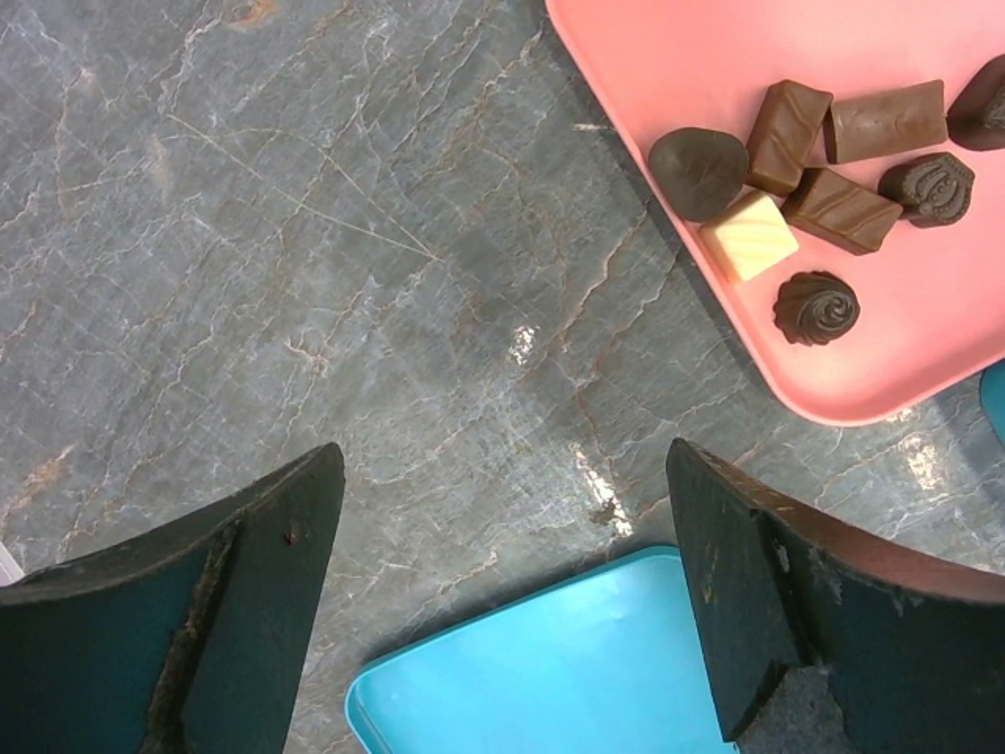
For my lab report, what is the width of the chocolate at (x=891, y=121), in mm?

20 millimeters.

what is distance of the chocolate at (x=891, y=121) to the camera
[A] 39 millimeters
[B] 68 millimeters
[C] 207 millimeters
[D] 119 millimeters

[C] 207 millimeters

